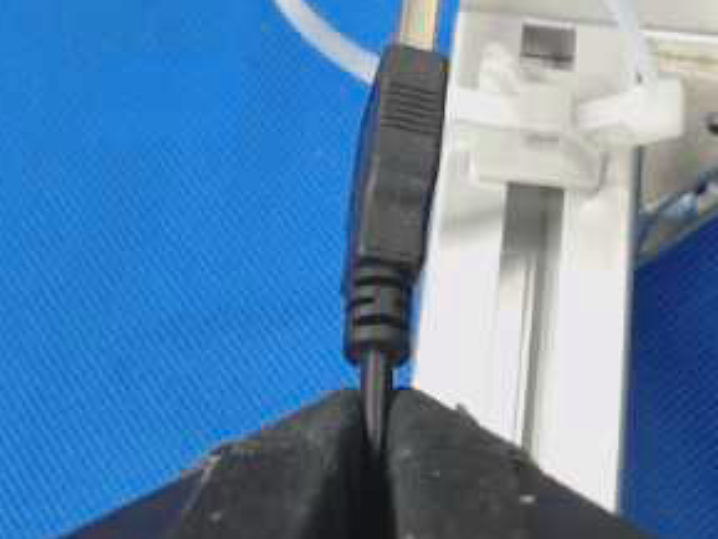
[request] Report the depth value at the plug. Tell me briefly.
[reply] Depth: 16.6 centimetres.
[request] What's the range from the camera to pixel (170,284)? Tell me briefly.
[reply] That's 26.6 centimetres.
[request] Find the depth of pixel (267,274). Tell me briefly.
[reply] About 26.6 centimetres from the camera.
